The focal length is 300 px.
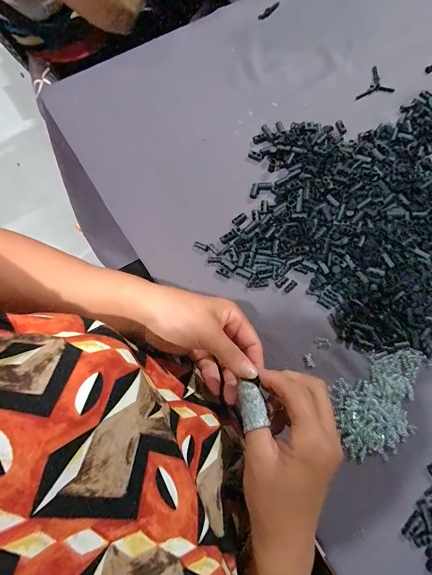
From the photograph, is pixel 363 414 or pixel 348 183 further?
pixel 348 183

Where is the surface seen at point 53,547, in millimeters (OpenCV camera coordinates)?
(-81, 129, 150)

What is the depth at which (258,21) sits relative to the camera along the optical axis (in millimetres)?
485

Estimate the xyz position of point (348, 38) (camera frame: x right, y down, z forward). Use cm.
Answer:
(20.8, -39.1, 47.6)

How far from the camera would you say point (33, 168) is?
3.572 ft

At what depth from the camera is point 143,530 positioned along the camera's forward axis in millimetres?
181

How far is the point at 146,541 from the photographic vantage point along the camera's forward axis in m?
0.179

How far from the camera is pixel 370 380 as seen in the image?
33.6cm

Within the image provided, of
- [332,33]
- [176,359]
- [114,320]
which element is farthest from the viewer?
[332,33]

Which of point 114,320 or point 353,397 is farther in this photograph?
point 353,397

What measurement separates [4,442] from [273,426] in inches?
8.23

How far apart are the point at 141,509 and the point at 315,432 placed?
127mm

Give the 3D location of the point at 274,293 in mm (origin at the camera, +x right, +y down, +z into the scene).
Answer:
(71, 7, 363)

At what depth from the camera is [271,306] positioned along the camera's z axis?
36.1cm

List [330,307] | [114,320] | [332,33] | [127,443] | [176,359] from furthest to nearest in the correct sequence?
[332,33]
[330,307]
[176,359]
[114,320]
[127,443]

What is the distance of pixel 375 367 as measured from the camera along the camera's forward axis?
340 mm

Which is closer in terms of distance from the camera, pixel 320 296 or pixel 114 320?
pixel 114 320

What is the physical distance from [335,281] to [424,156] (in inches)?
9.05

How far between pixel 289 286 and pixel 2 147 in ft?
4.093

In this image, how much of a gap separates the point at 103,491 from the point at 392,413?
0.294 m

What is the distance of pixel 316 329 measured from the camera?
0.352 m

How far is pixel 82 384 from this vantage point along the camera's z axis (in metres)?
0.194

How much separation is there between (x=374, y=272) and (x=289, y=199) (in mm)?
131
